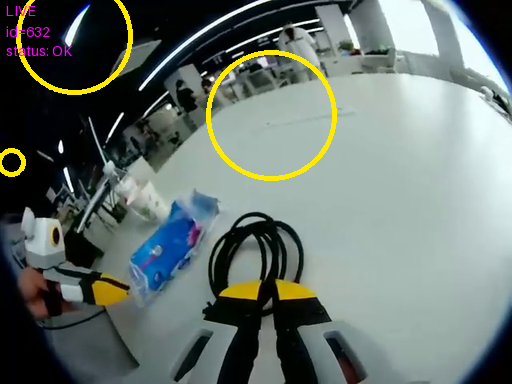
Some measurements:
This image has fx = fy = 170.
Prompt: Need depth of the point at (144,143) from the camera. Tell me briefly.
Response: 3.691 m from the camera.

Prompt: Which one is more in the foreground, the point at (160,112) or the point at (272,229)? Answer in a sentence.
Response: The point at (272,229) is nearer the lens.

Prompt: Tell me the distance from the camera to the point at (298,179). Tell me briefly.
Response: 0.240 m, roughly.

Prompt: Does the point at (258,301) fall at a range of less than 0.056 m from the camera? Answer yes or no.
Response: no

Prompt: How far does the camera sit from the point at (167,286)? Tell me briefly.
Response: Maybe 0.193 m.

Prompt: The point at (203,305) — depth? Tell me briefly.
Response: 0.158 m or so.

